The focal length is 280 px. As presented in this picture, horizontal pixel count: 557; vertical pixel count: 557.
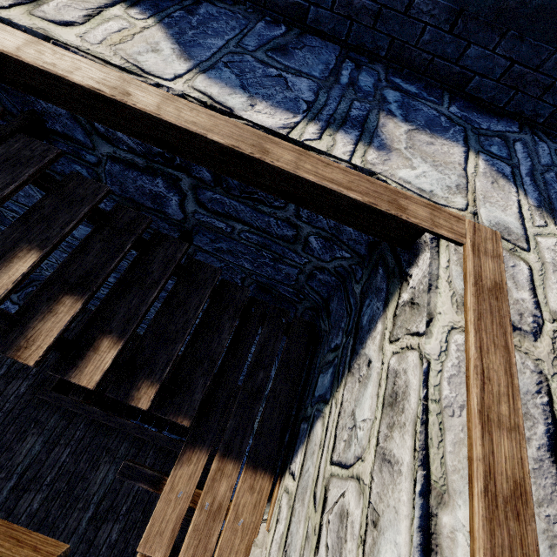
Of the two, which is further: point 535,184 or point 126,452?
point 126,452

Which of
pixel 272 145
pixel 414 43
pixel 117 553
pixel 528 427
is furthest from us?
pixel 117 553

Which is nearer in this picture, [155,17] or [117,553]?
[155,17]

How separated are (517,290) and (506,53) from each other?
1.99 metres

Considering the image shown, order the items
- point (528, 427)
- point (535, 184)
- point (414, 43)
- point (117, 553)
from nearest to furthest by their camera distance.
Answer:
point (528, 427)
point (535, 184)
point (414, 43)
point (117, 553)

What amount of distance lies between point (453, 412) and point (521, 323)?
0.67 m

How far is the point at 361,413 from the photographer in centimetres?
151

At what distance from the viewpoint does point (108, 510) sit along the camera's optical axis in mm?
5129

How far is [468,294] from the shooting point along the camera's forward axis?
1.37 meters

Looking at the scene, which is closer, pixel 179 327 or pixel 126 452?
pixel 179 327

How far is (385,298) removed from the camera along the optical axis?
1814 millimetres

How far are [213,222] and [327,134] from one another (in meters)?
1.33

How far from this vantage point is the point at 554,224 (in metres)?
1.85

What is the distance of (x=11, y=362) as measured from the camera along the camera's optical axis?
19.3 feet

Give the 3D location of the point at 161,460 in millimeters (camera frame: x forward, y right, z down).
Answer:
(5629, -2366, 3685)

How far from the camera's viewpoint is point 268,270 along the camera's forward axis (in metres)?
3.04

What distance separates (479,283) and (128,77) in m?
2.23

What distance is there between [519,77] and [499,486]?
292 centimetres

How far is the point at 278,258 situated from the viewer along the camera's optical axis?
9.17 feet

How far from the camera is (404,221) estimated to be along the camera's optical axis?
154 cm

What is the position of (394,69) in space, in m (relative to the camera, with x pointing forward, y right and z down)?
(2.46, 1.03, -1.85)

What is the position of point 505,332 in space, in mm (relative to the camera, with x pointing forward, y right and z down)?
(1294, 1053, 253)

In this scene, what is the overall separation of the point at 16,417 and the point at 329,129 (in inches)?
298
